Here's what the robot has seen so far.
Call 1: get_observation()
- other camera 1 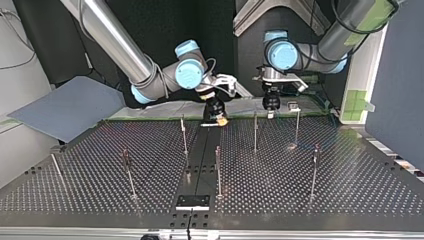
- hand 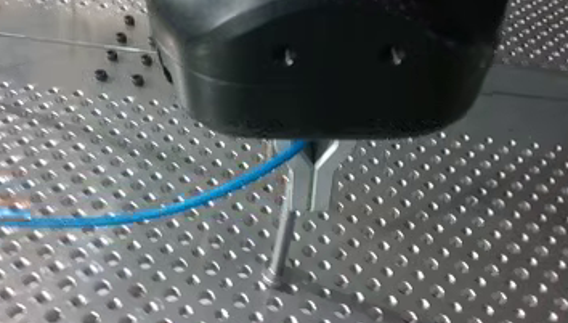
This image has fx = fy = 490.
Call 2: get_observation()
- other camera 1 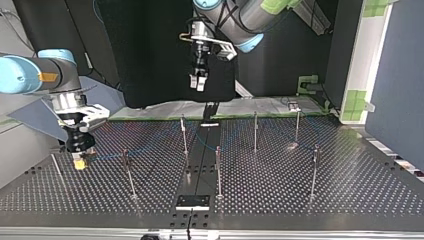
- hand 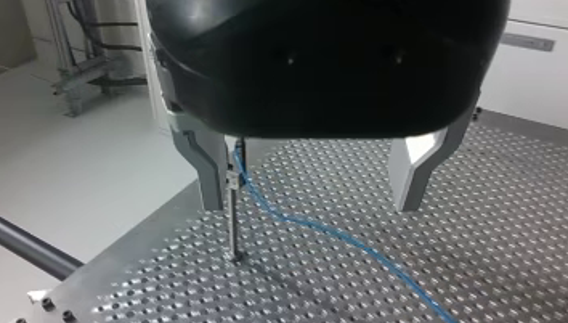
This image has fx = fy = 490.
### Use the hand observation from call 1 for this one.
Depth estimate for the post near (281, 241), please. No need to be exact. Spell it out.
Twenty-seven centimetres

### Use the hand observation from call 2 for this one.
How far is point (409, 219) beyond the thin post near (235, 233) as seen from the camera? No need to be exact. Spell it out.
Eight centimetres

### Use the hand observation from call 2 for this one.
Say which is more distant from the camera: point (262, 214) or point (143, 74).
Point (143, 74)

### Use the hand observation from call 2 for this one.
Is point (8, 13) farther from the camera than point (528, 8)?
Yes

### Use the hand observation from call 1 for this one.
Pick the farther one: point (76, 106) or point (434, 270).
Point (76, 106)

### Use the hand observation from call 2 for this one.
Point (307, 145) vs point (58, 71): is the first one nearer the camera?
Yes

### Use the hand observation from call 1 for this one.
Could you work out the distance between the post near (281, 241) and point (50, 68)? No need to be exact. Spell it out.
Twenty-seven centimetres

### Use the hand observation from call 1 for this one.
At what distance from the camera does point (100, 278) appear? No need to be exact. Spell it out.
Twenty-eight centimetres

